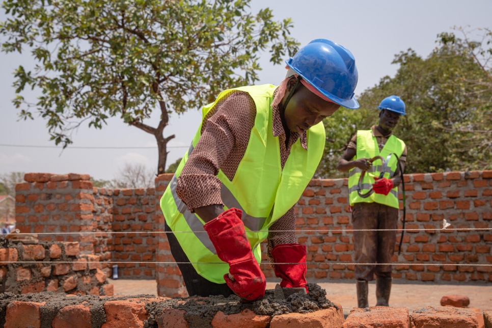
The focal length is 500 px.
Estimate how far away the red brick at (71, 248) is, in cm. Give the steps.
Edge pixels: (64, 248), (79, 248)
Physical span ≈ 15.9 cm
Span in pixels = 79 - 64 = 15 px
Distance = focal length · physical span / span in pixels = 500 · 15.9 / 15 = 530.0 cm
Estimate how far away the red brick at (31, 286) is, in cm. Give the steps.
Edge pixels: (21, 290), (45, 285)
Physical span ≈ 22.9 cm
Span in pixels = √((45 - 21)² + (290 - 285)²) = 25 px
Distance = focal length · physical span / span in pixels = 500 · 22.9 / 25 = 458.0 cm
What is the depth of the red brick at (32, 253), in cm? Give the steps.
Edge pixels: (22, 252), (45, 252)
Physical span ≈ 21.2 cm
Span in pixels = 45 - 22 = 23 px
Distance = focal length · physical span / span in pixels = 500 · 21.2 / 23 = 460.9 cm
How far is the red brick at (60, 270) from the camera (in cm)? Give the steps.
Edge pixels: (53, 269), (69, 269)
Physical span ≈ 16.9 cm
Span in pixels = 69 - 53 = 16 px
Distance = focal length · physical span / span in pixels = 500 · 16.9 / 16 = 528.1 cm
